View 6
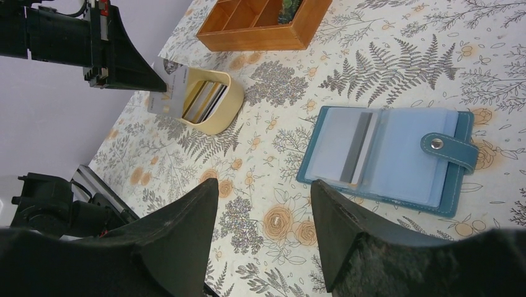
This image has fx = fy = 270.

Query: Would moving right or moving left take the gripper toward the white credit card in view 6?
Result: left
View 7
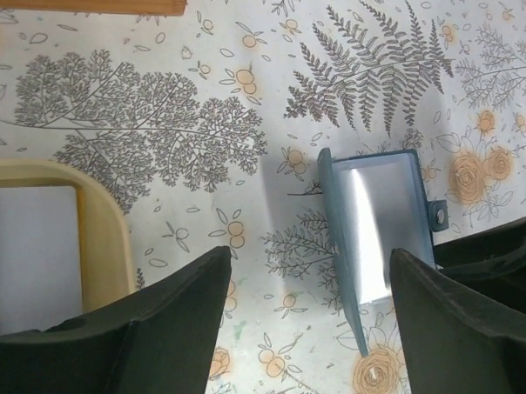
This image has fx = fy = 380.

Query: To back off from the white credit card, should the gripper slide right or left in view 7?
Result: right
